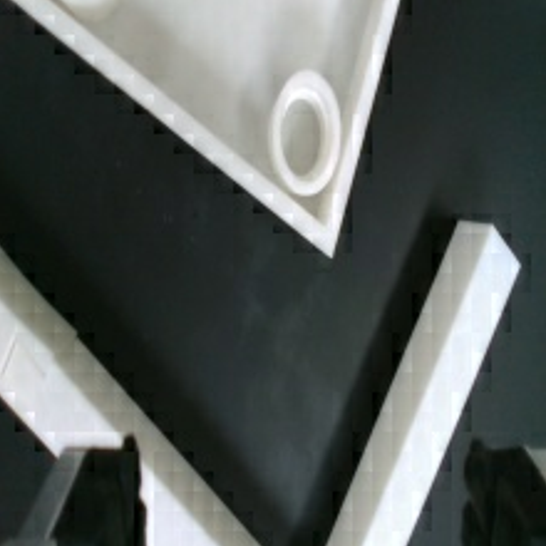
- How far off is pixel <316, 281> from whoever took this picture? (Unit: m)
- About 0.217 metres
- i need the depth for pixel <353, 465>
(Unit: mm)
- About 226 millimetres
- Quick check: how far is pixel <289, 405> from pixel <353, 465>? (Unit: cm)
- About 4.3 centimetres
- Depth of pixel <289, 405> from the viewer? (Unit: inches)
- About 8.6 inches
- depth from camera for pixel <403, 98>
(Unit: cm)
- About 21.6 centimetres
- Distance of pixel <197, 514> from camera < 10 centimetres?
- No
